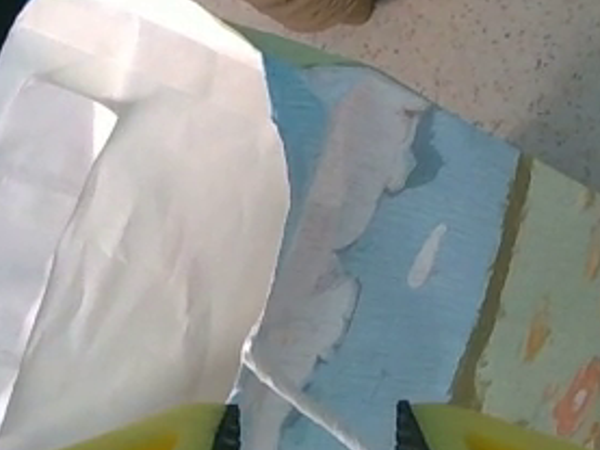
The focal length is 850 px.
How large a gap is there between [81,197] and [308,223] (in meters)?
0.138

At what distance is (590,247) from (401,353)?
103mm

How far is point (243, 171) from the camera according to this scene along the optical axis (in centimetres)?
34.9

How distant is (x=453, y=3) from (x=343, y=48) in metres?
0.083

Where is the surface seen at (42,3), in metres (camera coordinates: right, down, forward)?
(-0.082, -0.071, 0.264)

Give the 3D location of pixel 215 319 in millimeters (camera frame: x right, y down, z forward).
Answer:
(-36, 39, 367)

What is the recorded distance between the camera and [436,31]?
492 millimetres

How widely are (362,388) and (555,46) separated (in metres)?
0.263

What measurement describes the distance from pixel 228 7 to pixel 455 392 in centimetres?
42.3

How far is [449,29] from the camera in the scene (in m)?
0.486

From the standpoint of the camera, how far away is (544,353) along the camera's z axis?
308 mm

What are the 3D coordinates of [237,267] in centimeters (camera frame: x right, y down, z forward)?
(-2.7, 1.7, 36.6)

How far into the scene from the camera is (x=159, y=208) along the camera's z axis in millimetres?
335

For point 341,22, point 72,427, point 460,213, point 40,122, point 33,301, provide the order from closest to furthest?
point 460,213 → point 40,122 → point 33,301 → point 72,427 → point 341,22

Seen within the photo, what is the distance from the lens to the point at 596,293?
32.6 cm

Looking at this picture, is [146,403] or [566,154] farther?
[566,154]

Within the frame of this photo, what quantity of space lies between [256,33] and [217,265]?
16.3cm

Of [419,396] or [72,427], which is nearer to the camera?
[419,396]

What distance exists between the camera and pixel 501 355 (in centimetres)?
28.9

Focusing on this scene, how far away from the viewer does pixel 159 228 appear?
0.338m

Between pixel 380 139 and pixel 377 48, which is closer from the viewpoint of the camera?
pixel 380 139

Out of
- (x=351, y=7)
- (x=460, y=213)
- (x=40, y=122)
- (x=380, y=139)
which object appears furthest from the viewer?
(x=351, y=7)

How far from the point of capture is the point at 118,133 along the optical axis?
0.309 metres
